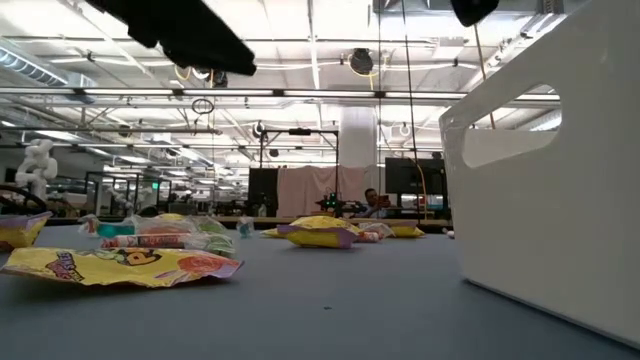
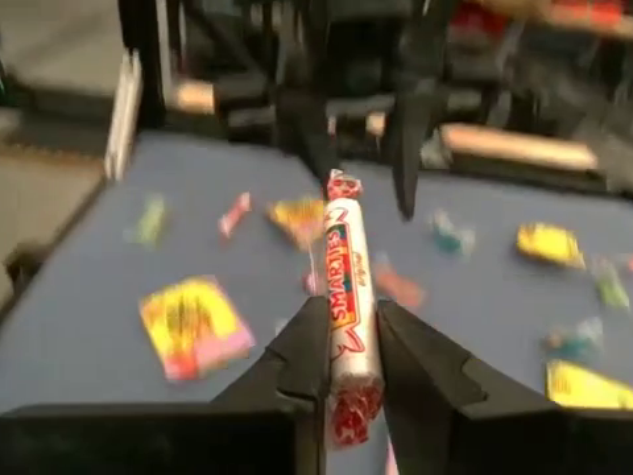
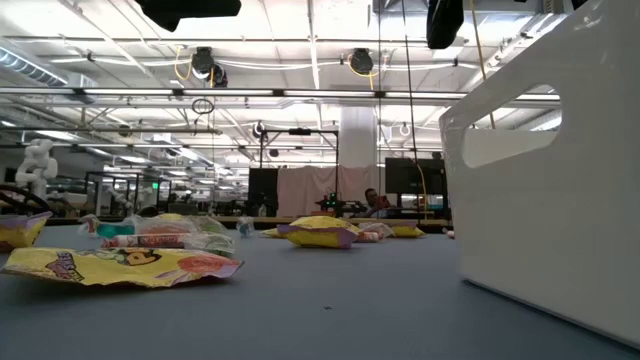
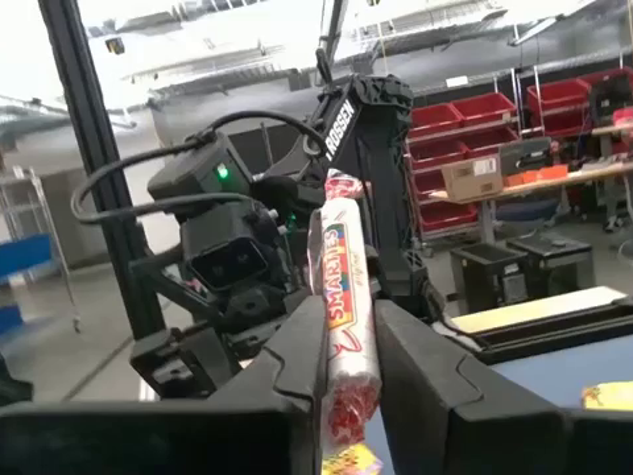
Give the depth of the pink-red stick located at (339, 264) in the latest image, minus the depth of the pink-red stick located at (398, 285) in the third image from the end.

-313 mm.

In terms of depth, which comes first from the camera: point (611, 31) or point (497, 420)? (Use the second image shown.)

Point (497, 420).

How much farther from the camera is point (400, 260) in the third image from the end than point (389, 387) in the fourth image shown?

383 mm.

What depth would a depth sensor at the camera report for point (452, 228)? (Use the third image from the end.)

511 mm.

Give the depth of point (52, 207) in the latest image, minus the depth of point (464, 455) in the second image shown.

4554 mm.

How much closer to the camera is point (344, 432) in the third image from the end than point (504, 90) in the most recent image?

4374 mm.

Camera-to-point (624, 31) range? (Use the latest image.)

4367 mm.

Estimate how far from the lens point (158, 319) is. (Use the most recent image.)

575 mm.

